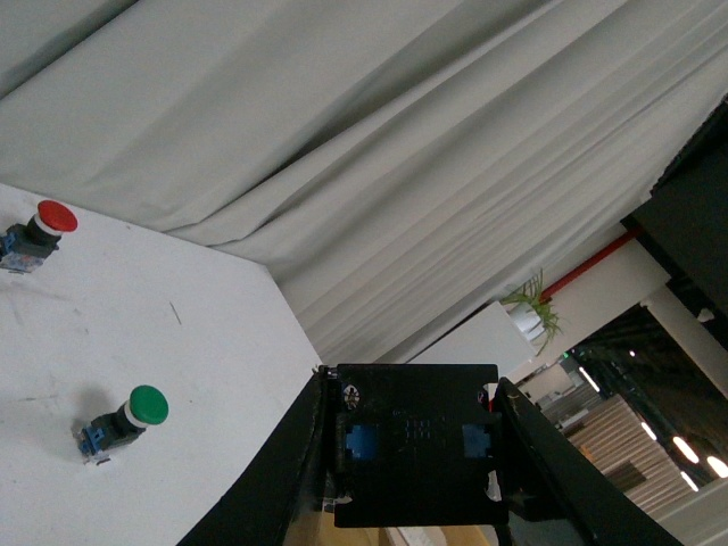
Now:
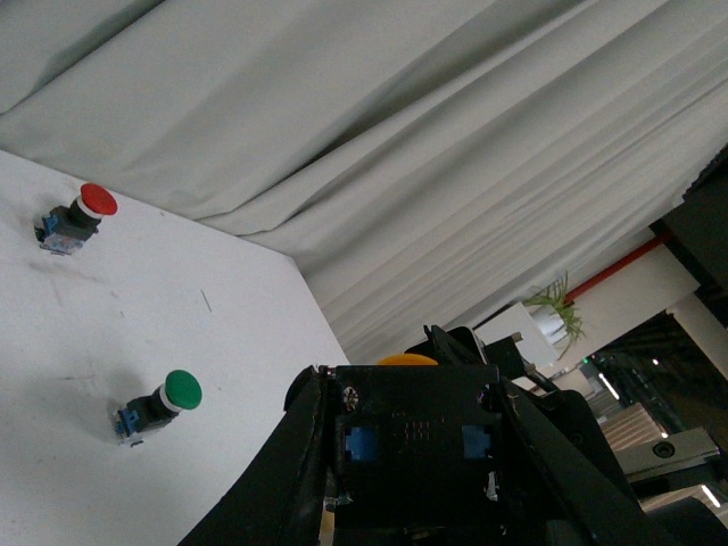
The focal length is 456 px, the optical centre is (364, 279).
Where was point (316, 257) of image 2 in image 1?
[291, 264]
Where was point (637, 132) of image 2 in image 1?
[601, 131]
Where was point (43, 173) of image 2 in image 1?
[0, 190]
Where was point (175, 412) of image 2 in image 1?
[141, 428]
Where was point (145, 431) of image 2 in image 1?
[110, 449]
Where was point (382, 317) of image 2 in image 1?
[360, 322]
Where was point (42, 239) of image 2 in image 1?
[0, 258]
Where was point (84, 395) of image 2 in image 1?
[46, 415]
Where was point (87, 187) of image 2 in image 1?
[44, 204]
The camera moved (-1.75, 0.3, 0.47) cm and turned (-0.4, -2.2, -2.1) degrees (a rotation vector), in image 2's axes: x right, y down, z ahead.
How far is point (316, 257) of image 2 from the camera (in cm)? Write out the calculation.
In image 1: (291, 264)
Lens distortion: small
Without the rotation = (291, 264) rotated by (0.4, 2.2, 2.1) degrees = (309, 259)
Shift in x = 309 - 316 = -7 px, too small to triangulate
Depth: about 101.8 cm
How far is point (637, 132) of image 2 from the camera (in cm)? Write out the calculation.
In image 1: (601, 131)
Lens distortion: small
Without the rotation = (601, 131) rotated by (0.4, 2.2, 2.1) degrees = (630, 134)
Shift in x = 630 - 637 = -7 px, too small to triangulate
Depth: about 116.8 cm
